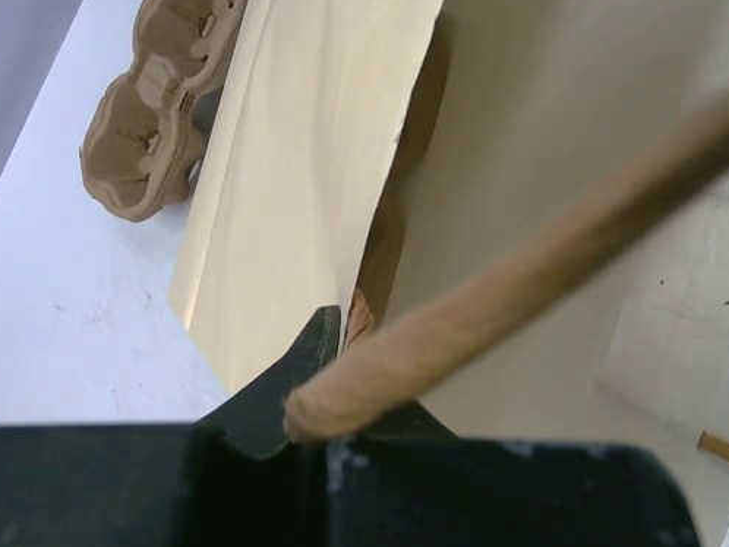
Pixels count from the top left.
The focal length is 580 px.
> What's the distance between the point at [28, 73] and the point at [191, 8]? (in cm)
28.0
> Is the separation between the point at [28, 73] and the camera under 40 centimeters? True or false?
False.
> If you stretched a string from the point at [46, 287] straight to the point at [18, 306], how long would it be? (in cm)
5.5
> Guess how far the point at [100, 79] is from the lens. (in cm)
55.0
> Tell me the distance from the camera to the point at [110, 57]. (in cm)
54.4
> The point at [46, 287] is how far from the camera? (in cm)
58.1
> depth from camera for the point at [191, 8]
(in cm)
44.8
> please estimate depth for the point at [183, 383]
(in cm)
47.2
